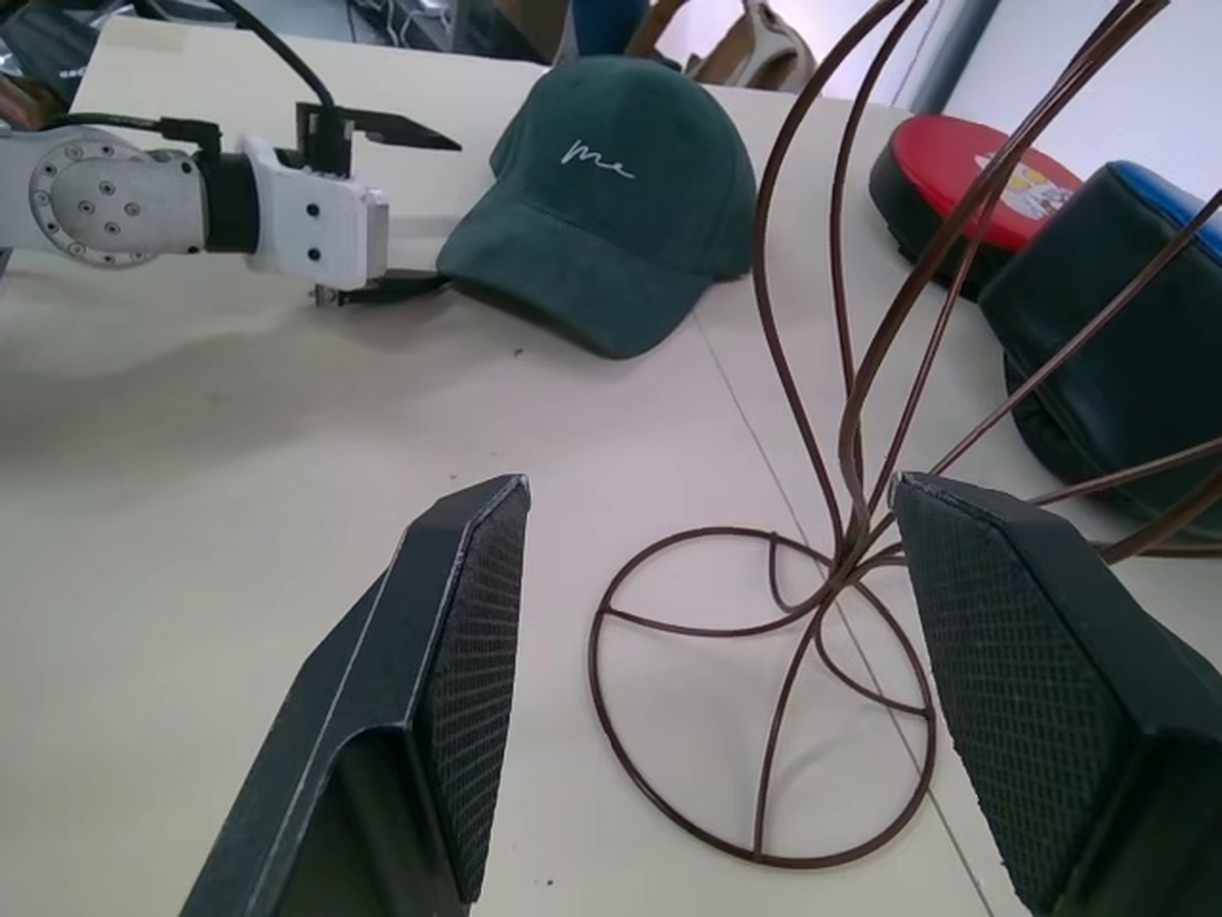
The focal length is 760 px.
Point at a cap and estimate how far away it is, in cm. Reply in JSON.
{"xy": [617, 211], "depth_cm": 45.5}
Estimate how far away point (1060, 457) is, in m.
0.45
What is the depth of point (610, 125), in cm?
45.0
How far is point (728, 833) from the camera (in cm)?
27.9
